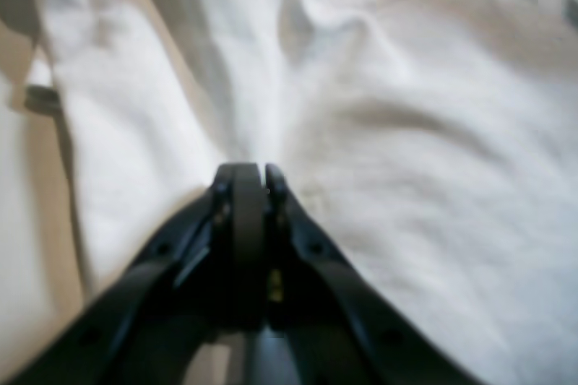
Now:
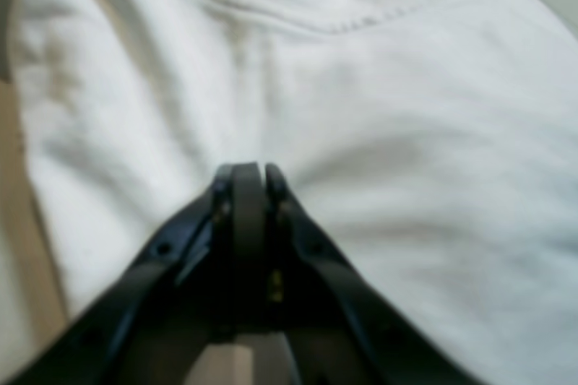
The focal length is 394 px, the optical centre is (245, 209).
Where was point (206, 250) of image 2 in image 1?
on the gripper
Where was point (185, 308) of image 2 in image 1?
on the gripper
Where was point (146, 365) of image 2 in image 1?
on the gripper
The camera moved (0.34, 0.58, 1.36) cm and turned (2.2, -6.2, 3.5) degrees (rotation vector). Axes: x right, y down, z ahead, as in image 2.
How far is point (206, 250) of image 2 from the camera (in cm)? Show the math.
Same point in image 1: it moves with the camera, so can't triangulate
Depth by eye ≈ 9.0 cm
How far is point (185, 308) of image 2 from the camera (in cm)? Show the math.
Same point in image 1: it moves with the camera, so can't triangulate
Depth by eye ≈ 8.6 cm
